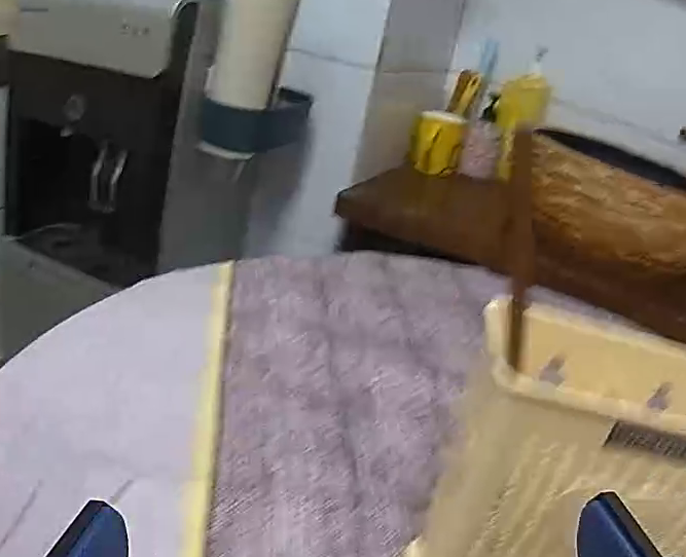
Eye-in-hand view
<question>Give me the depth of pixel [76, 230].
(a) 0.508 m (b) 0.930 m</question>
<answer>(b)</answer>
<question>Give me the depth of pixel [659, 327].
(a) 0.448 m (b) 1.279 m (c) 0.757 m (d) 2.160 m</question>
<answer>(c)</answer>
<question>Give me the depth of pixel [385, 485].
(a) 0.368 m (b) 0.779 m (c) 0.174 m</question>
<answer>(a)</answer>
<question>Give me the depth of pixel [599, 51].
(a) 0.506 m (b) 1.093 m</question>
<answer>(b)</answer>
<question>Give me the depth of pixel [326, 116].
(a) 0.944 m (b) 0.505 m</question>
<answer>(a)</answer>
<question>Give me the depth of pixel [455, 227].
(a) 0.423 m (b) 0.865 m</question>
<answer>(b)</answer>
